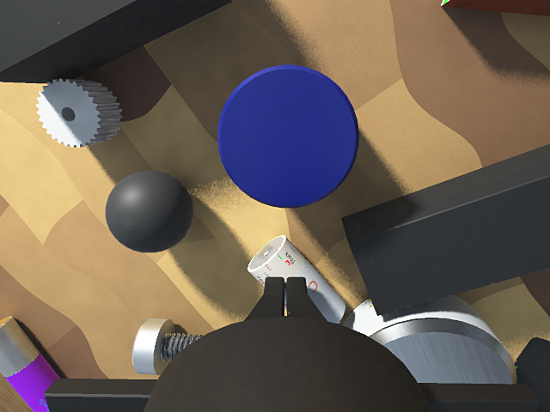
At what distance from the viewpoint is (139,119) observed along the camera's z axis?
16.0 cm

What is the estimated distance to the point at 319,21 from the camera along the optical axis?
13.8 centimetres

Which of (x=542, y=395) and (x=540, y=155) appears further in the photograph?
(x=542, y=395)

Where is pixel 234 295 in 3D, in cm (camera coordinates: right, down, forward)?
(-2.4, 5.4, 19.0)

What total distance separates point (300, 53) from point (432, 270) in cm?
11.3

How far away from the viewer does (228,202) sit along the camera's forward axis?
0.560 feet

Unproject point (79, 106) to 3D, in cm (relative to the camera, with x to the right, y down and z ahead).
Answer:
(-8.7, -4.5, 14.2)

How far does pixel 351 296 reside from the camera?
0.183 metres

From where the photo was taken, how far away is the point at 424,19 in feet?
0.441

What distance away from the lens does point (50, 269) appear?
0.196 metres

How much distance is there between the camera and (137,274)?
191 mm

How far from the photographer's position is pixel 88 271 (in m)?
0.194

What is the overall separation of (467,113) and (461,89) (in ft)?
0.037

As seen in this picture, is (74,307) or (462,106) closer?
(462,106)

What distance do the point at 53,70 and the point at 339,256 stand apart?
0.160 metres

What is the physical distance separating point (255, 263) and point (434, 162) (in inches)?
3.97

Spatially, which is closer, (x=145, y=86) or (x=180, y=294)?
(x=145, y=86)
